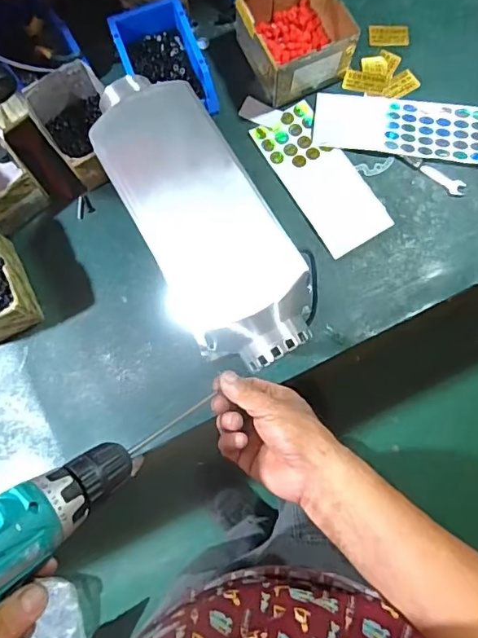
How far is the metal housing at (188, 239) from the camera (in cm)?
56.8
